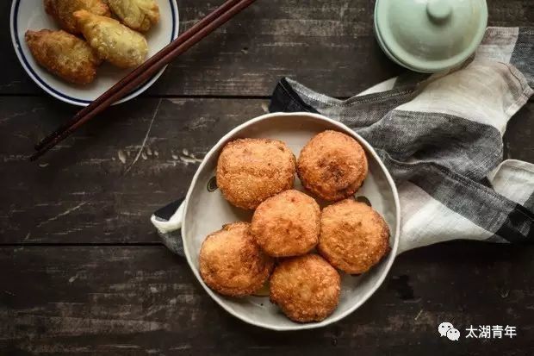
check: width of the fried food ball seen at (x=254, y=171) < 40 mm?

nope

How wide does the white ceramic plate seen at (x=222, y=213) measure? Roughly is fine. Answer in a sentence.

My estimate is 195 mm.

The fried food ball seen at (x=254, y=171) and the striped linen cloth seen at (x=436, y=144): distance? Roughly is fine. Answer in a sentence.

It's about 185 mm.

